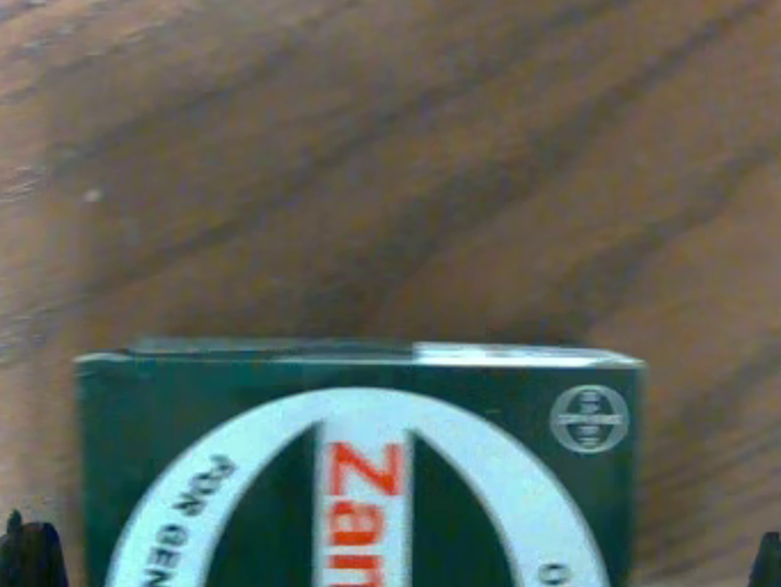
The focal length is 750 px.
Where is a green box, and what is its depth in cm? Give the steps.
Location: (358, 496)
Edges: (88, 536), (630, 536)
Size in the image = 630 - 88 = 542 px
Physical size ≈ 6.0 cm
Distance from the camera = focal length * physical size / size in the image = 750 * 6.0 / 542 = 8.3 cm
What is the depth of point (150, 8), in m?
0.106
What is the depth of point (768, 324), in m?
0.108
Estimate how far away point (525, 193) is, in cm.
10.8
